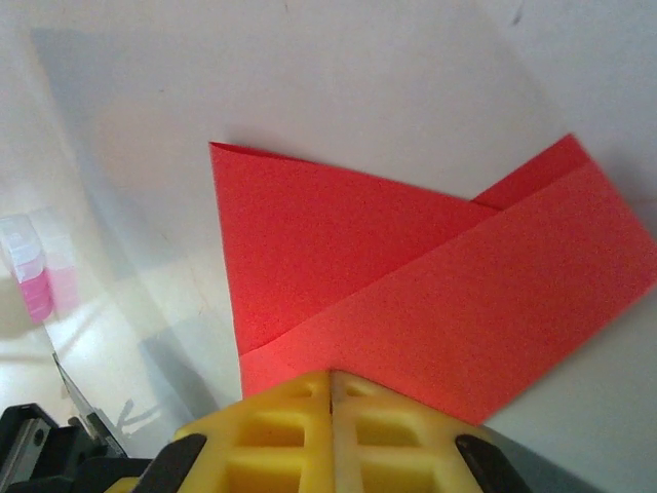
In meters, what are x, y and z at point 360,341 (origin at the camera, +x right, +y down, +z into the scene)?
(0.007, 0.019, 0.079)

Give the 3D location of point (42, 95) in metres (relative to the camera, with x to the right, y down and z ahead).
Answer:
(-0.139, -0.074, 0.196)

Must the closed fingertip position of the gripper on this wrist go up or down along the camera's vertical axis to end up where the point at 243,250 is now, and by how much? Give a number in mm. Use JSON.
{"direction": "up", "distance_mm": 33}

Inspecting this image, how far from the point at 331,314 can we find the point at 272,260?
0.02 m

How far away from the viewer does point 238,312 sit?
108mm

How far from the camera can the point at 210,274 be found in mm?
124

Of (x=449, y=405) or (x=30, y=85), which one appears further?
(x=30, y=85)

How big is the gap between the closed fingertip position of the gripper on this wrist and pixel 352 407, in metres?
0.02

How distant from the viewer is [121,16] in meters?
0.11

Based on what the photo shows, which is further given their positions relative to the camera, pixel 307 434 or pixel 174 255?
pixel 174 255

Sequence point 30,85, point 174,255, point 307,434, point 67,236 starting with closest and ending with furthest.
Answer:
1. point 307,434
2. point 174,255
3. point 30,85
4. point 67,236

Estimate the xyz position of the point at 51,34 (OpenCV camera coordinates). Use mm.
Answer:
(-107, -83, 156)

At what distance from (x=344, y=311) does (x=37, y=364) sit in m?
0.76

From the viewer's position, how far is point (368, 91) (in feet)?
0.20

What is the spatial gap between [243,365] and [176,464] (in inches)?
2.32

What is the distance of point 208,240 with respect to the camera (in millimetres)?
117

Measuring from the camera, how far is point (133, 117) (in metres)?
0.13

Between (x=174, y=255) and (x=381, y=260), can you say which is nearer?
(x=381, y=260)

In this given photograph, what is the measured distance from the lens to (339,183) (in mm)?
70

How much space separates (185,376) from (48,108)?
5.73 inches

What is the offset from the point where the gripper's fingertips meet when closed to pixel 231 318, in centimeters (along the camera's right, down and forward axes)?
(-3.0, -1.1, 3.0)

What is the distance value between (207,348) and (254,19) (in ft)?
0.36

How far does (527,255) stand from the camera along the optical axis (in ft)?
0.17

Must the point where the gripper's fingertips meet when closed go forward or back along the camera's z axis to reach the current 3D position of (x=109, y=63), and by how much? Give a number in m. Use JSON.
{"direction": "forward", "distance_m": 0.033}

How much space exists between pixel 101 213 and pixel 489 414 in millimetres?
186

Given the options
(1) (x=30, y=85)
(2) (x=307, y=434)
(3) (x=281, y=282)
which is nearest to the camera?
(2) (x=307, y=434)

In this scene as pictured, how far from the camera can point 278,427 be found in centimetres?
7.2
